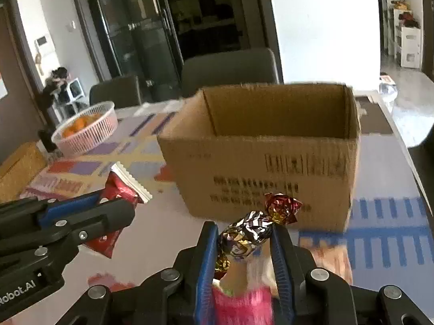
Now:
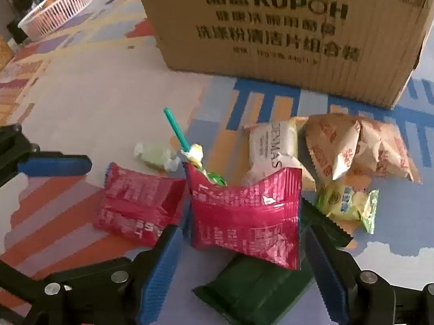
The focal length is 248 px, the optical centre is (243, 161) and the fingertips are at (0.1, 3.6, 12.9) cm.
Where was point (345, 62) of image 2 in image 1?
[304, 213]
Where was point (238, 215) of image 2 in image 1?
[239, 310]
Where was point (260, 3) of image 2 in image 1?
[247, 185]
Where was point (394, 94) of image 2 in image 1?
[342, 224]
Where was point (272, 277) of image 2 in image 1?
out of view
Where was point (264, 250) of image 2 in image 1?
out of view
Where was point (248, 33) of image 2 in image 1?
[242, 200]
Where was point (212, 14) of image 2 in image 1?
[219, 189]
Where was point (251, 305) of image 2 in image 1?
out of view
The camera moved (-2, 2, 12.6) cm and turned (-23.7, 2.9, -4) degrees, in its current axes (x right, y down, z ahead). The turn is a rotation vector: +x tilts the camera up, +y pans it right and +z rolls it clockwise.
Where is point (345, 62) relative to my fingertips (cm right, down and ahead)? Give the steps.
Match in image 1: (304, 213)
Lens distortion: too large to triangulate
Depth by eye ≈ 16.7 cm
Right of the camera ≈ 7.8 cm
Down from the camera ≈ -7.6 cm
From the fingertips = (right, down, depth) - fingertips = (7.8, -7.6, 16.7) - (0.1, 3.6, 12.9) = (7.7, -11.2, 3.8) cm
Between the fingers? no
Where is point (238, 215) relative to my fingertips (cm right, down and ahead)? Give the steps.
Match in image 1: (239, 310)
Lens distortion: too large to triangulate
Depth by eye ≈ 11.7 cm
Right of the camera = (x - centre x) × depth / focal length = (238 - 243) × 11.7 / 248 = -0.2 cm
Down from the camera = (y - centre y) × depth / focal length = (215 - 161) × 11.7 / 248 = 2.5 cm
From the fingertips = (right, down, depth) - fingertips = (-0.2, 2.5, 11.7) - (0.1, 3.6, 12.9) = (-0.3, -1.1, -1.2) cm
Between the fingers? maybe
